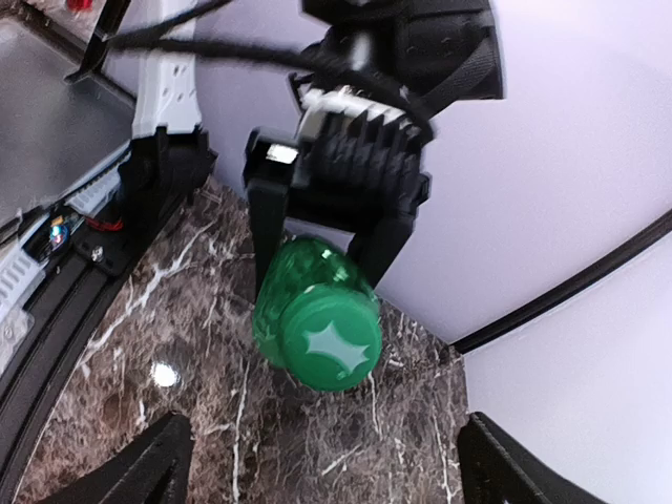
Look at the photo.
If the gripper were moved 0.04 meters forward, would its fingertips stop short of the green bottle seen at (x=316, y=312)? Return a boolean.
False
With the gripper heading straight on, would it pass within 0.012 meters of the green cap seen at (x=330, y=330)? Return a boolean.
False
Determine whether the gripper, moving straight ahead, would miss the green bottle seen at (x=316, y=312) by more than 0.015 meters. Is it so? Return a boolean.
True
